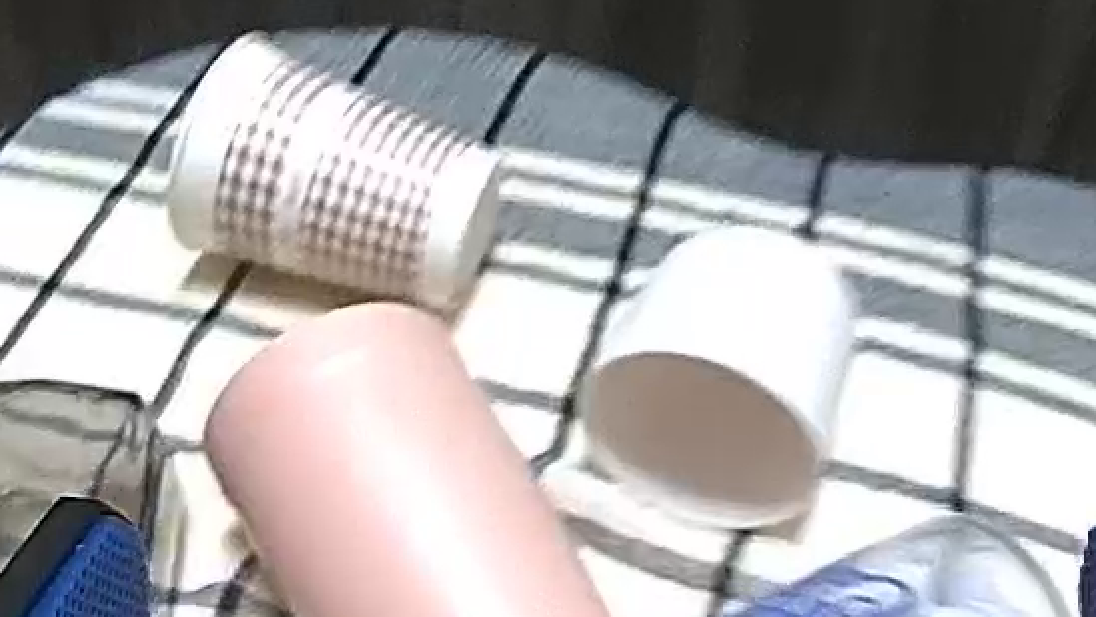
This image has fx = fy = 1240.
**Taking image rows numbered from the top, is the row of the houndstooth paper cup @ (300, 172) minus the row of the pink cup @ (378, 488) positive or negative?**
Negative.

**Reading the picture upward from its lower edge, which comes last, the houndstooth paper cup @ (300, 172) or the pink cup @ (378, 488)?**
The houndstooth paper cup.

